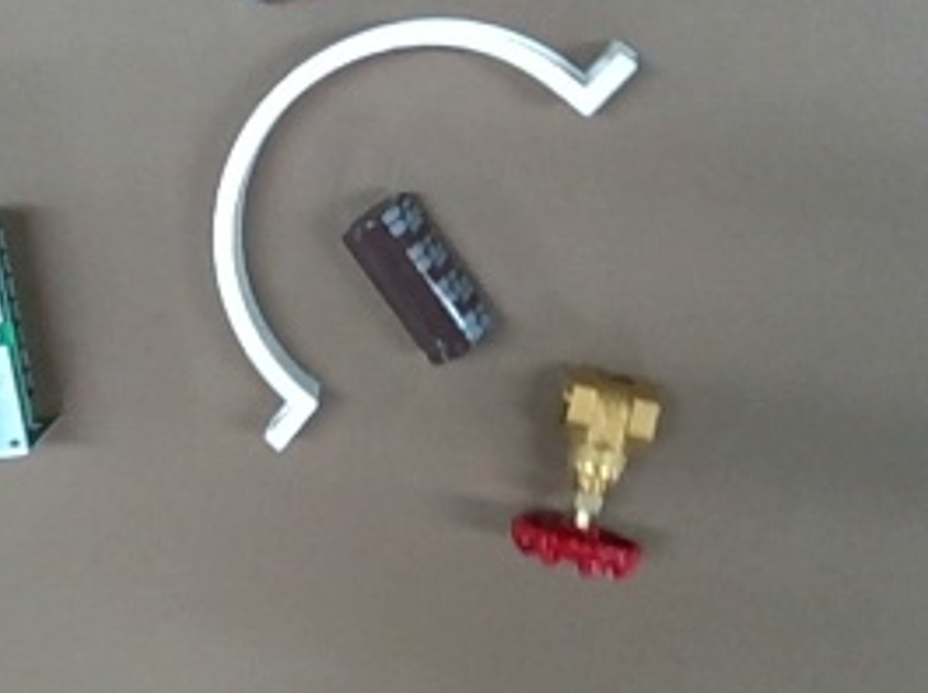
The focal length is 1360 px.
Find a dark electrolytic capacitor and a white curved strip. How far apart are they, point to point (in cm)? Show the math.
Dark electrolytic capacitor: pixel (407, 257), depth ≈ 50.0 cm
White curved strip: pixel (579, 89), depth ≈ 48.2 cm
Difference in the image plane ≈ 8.5 cm
Depth difference = 50.0 - 48.2 = 1.8 cm
Straight-line distance = √(difference in the image plane² + depth difference²) = √(8.5² + 1.8²) = 8.7 cm
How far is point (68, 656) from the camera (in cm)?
58.1
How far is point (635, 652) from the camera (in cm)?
56.5
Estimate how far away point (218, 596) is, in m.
0.569
